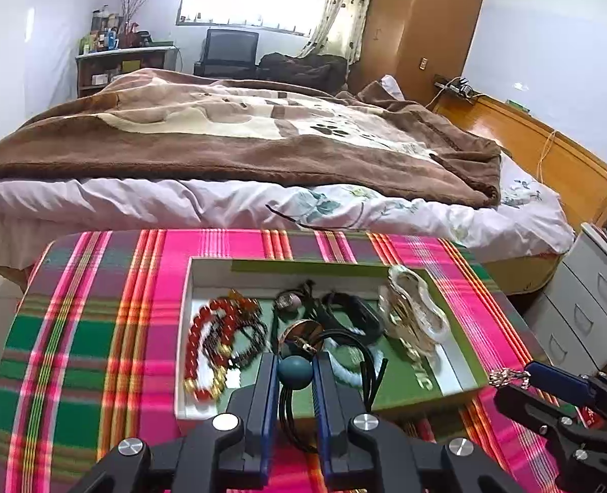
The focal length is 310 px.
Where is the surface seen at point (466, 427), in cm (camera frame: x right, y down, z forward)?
(14.1, 15.0, 20.6)

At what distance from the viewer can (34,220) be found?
1.330ft

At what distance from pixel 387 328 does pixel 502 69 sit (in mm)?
2112

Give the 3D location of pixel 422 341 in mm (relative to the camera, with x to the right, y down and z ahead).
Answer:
(105, 81, 250)

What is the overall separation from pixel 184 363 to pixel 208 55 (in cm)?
258.1

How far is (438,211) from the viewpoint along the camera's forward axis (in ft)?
2.288

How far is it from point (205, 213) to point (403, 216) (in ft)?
1.267

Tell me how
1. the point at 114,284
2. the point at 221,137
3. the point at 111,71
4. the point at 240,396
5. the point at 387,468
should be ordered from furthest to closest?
the point at 111,71 > the point at 221,137 > the point at 114,284 > the point at 240,396 > the point at 387,468

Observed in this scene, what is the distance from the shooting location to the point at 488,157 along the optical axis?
3.672ft

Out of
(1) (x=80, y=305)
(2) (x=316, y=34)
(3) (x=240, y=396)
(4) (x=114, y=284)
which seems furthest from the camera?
(2) (x=316, y=34)

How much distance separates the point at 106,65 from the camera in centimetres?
173.5

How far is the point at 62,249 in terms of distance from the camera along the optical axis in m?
0.272

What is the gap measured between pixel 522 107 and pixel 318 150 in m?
1.461

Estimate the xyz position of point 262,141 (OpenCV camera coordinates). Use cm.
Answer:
(-10.4, -27.6, 77.9)

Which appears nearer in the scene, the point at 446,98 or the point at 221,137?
the point at 221,137

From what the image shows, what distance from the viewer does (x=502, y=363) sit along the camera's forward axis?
0.274 meters

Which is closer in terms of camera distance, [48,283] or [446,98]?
[48,283]

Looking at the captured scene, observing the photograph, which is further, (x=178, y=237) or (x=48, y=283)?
(x=178, y=237)

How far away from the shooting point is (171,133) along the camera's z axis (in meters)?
0.706

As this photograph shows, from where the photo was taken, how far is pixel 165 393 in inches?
7.34

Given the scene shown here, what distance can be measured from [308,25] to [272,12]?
0.329 metres

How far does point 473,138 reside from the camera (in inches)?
49.97

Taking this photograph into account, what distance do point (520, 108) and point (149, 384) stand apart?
80.59 inches
